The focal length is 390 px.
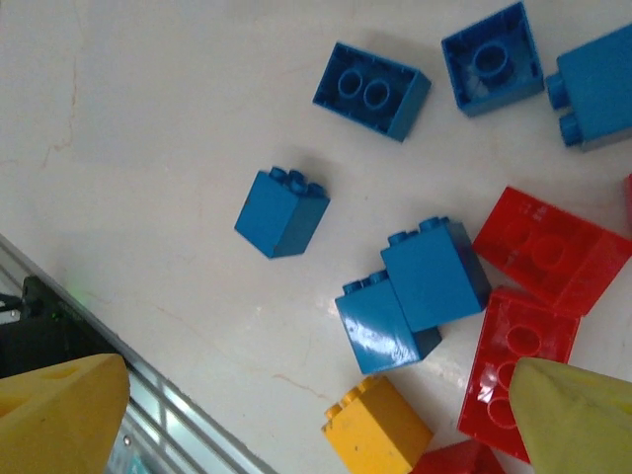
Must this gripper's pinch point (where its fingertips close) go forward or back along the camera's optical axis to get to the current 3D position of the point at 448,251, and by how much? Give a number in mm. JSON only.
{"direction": "forward", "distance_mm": 64}

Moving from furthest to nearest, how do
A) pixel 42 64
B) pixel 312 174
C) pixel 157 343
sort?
1. pixel 42 64
2. pixel 157 343
3. pixel 312 174

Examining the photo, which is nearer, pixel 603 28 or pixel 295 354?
pixel 603 28

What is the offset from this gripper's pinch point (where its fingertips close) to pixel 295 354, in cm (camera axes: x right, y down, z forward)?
(-1.3, 4.0, 15.0)

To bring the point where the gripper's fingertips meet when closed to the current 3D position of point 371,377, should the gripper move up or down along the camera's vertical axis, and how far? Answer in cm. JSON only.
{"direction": "down", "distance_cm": 4.2}

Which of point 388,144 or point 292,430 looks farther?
point 292,430

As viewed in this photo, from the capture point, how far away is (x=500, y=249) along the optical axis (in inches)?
6.40

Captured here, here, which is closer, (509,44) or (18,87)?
(509,44)

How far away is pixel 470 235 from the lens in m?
0.182

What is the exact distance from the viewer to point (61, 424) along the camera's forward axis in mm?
72

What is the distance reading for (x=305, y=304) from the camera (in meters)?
0.237

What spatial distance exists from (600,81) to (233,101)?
205mm

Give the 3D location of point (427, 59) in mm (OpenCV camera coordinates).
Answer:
(55, -87, 189)

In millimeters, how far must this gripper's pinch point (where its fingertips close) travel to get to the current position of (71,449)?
53

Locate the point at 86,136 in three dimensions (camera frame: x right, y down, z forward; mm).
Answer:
(-219, -97, 370)

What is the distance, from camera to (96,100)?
358 mm

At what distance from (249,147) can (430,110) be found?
12.0 centimetres

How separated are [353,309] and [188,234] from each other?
0.163 metres

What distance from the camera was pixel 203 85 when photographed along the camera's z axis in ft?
0.907

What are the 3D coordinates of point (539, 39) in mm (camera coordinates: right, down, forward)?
(95, -83, 162)

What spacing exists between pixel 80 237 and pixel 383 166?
329mm

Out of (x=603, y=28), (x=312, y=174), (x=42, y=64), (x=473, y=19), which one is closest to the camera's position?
(x=603, y=28)

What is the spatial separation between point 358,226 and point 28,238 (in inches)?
17.29

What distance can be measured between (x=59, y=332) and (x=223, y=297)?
224 millimetres

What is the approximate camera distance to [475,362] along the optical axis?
6.37 inches

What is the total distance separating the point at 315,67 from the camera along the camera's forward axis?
224 mm

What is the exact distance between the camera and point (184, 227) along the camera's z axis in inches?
11.67
